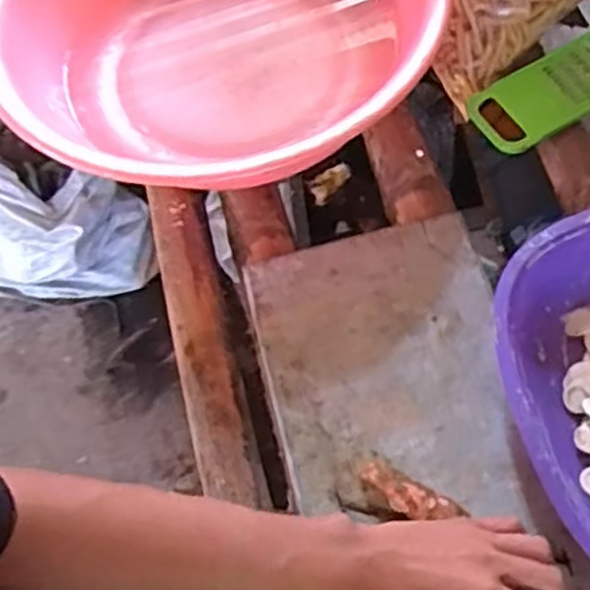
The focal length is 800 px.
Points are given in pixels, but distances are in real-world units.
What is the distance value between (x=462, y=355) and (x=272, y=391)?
15.9 centimetres

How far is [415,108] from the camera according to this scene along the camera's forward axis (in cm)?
113.6

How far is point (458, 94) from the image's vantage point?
80.6 cm

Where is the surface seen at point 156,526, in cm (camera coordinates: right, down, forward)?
(-7.5, 13.0, 47.2)

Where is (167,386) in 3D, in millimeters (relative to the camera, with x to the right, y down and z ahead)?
(-240, 177, 1624)

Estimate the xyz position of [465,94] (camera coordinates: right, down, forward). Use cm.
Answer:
(17.8, -20.7, 80.3)

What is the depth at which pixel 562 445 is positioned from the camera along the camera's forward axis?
0.610 metres

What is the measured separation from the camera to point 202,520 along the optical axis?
483 mm

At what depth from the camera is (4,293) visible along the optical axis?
5.872 ft

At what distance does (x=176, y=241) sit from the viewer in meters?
0.740

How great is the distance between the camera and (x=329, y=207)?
3.659ft

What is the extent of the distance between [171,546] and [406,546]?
5.76 inches

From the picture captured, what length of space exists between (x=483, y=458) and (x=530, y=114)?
0.343 m

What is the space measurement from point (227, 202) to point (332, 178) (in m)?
0.400

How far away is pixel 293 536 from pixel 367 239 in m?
0.296

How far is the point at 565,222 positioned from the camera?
0.626m

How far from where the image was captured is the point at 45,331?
5.746 ft

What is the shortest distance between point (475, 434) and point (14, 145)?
1.235 metres
